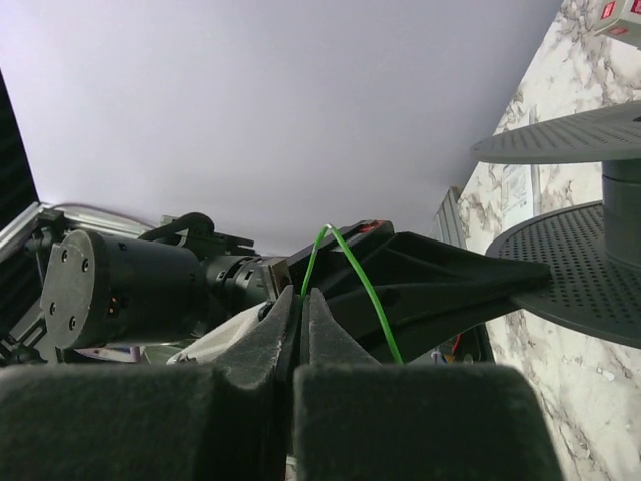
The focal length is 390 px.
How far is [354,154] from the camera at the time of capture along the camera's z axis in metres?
0.78

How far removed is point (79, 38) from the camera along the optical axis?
2.231 ft

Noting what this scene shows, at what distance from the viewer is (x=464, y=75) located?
0.65 metres

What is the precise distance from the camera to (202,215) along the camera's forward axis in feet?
0.97

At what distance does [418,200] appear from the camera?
838mm

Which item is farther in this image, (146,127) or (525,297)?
(146,127)

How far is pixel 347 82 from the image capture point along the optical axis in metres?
0.68

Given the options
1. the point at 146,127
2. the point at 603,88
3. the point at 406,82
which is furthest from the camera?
the point at 146,127

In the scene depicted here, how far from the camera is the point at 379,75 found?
2.194 feet

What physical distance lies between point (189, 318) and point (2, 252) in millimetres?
886

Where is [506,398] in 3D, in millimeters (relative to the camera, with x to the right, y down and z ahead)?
(15, 13, 32)

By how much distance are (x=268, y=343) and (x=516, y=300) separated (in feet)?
0.43

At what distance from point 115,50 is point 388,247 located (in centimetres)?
71.2

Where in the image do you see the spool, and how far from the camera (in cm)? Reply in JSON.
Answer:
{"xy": [576, 256], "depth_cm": 19.7}

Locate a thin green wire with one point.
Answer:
(368, 289)

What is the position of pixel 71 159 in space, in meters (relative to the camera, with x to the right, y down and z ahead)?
(-0.561, -0.186, 0.865)

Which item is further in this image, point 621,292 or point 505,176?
point 505,176

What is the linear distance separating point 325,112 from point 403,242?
562mm

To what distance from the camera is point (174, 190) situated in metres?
0.89
